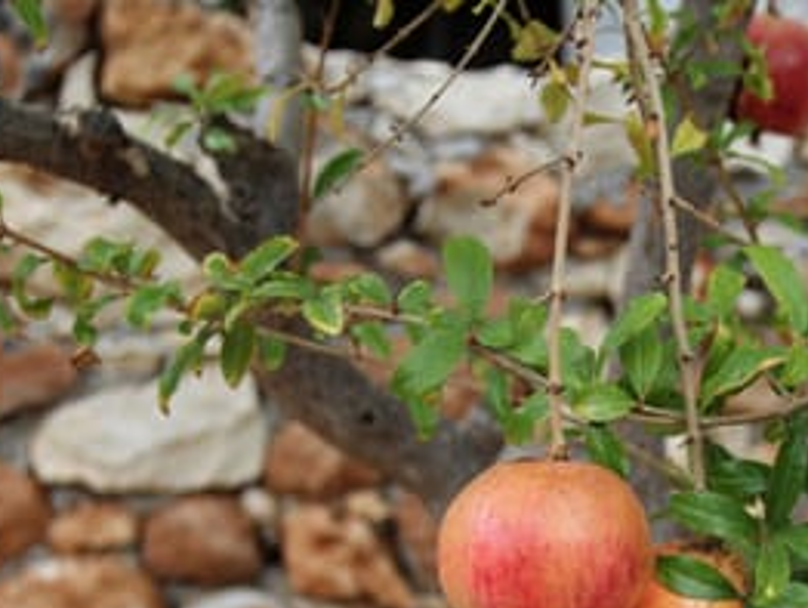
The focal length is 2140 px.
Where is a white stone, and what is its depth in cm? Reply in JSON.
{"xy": [155, 439], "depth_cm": 162.7}
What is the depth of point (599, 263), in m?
1.700
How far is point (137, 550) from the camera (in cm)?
164.1
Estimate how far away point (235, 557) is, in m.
1.647
